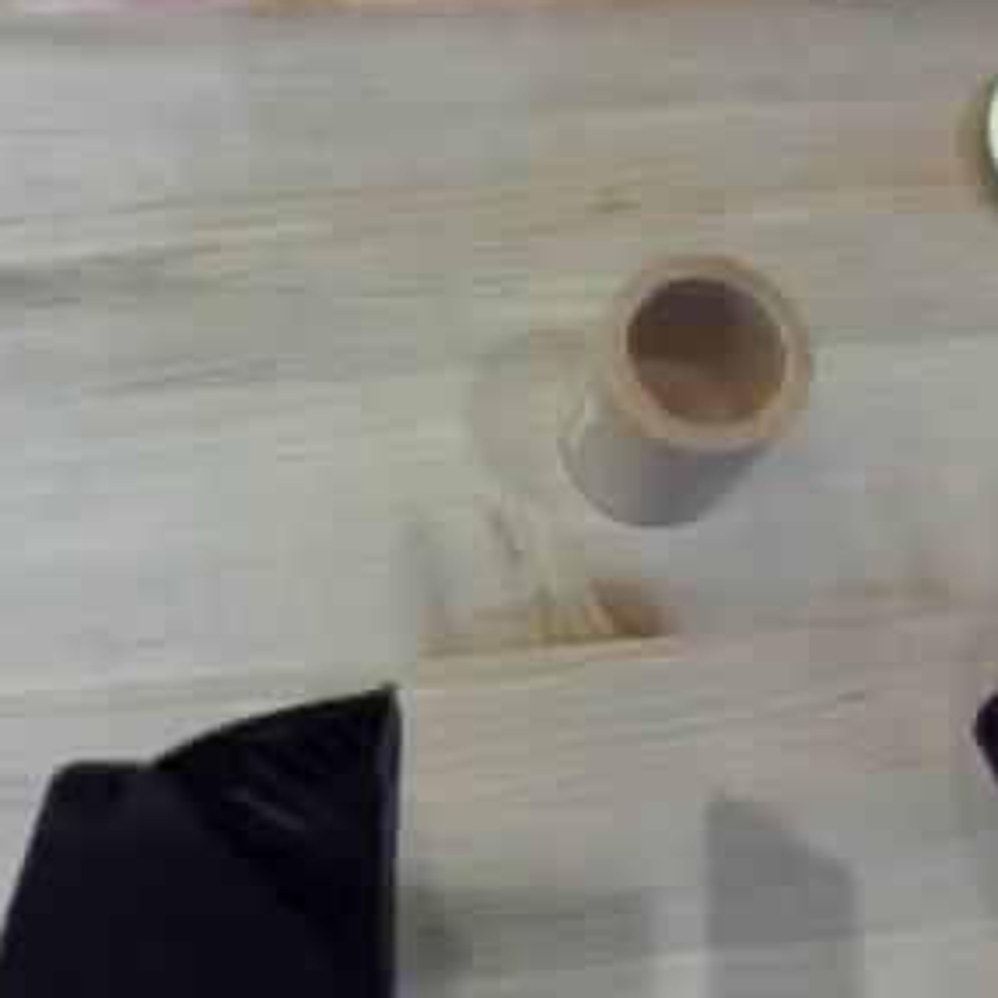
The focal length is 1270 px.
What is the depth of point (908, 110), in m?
0.435
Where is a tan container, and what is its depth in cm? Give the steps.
Location: (702, 362)
Opposite edges: (583, 493), (771, 286)
Size in the image = √((771 - 583)² + (493 - 286)²) = 280 px
Real size ≈ 7.8 cm
Depth = focal length × real size / size in the image = 1270 × 7.8 / 280 = 35.4 cm
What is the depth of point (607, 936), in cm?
35.4
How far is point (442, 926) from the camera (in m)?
0.352
